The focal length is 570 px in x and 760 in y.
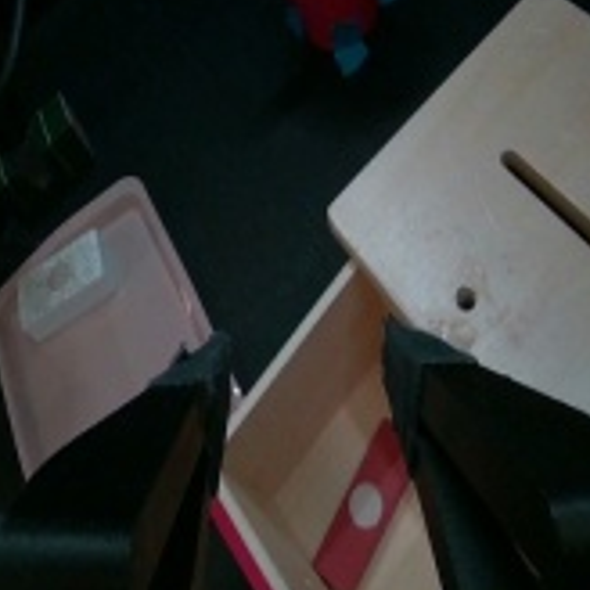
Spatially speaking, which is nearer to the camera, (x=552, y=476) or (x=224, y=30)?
(x=552, y=476)

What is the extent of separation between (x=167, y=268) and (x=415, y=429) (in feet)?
1.11

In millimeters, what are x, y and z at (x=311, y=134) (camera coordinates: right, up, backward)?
(12, 94, -442)

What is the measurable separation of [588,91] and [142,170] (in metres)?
0.34

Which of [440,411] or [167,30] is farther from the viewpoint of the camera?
[167,30]

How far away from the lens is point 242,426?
280 millimetres

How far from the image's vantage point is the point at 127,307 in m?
0.43

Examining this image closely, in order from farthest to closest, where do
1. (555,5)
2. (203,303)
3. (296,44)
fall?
(296,44) > (203,303) > (555,5)

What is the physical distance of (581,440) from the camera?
0.283ft

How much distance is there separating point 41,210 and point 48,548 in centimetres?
46.4

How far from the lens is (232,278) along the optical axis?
41.4cm

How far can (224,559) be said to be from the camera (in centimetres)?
34.7

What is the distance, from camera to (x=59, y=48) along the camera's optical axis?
57.0 cm

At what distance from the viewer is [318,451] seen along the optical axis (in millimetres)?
351

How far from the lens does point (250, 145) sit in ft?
1.49

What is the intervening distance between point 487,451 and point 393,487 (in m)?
0.24

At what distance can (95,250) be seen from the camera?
43.3cm

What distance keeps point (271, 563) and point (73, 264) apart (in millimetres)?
264

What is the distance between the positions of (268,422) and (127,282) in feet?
0.65

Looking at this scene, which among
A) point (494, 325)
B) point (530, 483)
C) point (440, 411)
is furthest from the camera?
point (494, 325)

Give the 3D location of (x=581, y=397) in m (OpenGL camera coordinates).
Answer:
(0.111, -0.030, -0.222)

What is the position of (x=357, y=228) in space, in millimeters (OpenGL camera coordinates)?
(30, 24, -275)

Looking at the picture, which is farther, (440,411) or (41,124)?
(41,124)
